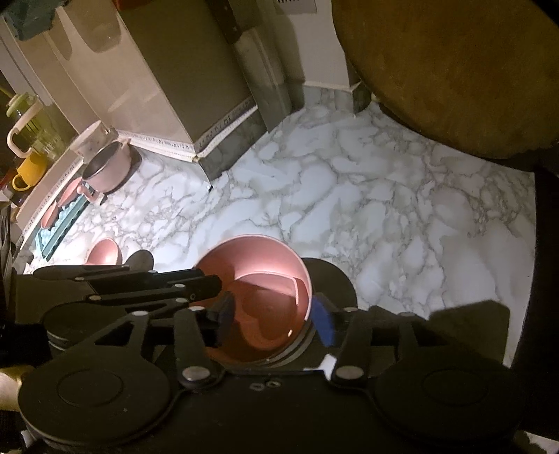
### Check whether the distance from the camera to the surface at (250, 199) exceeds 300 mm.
Yes

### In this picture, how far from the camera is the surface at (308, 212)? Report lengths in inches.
About 13.7 in from the camera.

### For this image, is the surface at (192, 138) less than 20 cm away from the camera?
No

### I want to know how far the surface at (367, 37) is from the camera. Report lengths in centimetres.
Approximately 27.5 cm.

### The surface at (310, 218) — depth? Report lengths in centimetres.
That's 34.2 cm.

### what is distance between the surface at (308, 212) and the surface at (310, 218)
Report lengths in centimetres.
It comes to 1.1 cm.

